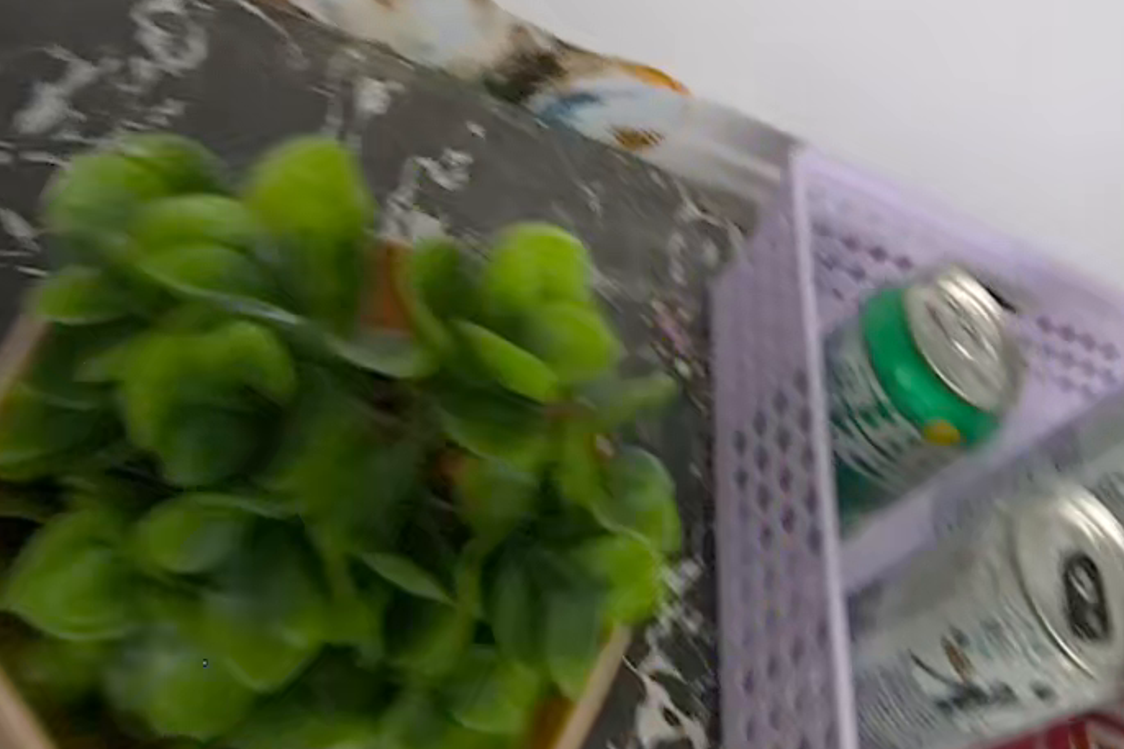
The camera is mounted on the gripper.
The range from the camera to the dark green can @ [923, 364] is 376 millimeters.
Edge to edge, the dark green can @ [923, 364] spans 72 millimeters.
